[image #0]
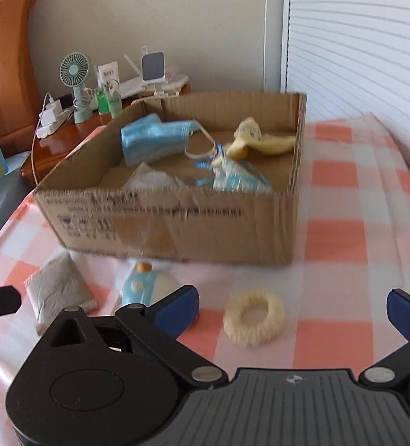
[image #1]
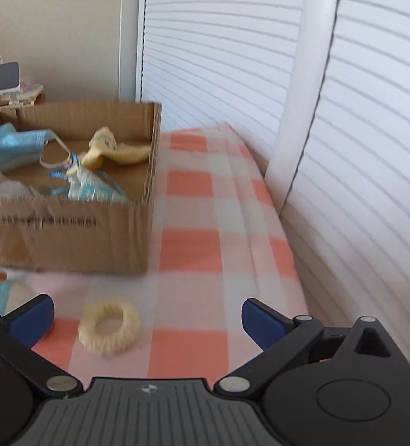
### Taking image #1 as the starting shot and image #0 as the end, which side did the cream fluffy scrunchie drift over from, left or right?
left

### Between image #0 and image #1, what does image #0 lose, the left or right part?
right

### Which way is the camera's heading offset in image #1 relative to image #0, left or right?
right

